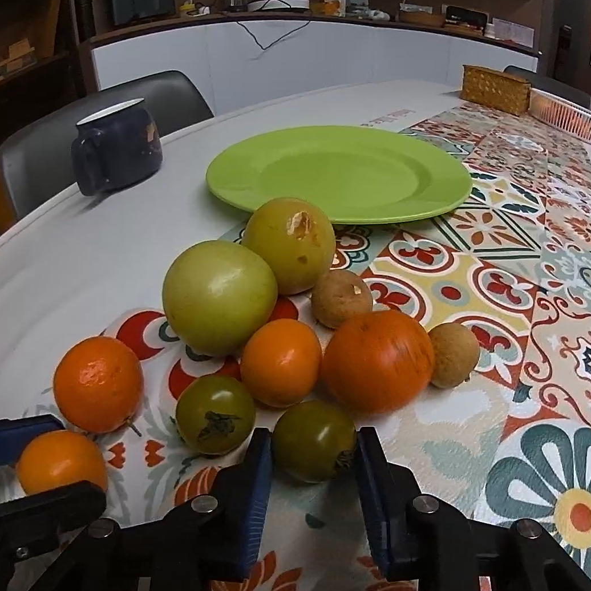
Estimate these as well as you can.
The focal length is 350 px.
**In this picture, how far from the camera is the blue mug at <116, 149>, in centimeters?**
Depth: 26.9 cm.

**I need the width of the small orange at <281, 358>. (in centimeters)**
That'd be about 2.9 cm.

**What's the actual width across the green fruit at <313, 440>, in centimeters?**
It's about 2.7 cm across.

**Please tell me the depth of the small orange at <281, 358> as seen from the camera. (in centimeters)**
Roughly 12.7 cm.

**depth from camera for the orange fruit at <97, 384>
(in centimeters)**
It's roughly 11.3 cm from the lens.

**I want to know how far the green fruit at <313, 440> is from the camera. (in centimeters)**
Looks like 10.9 cm.

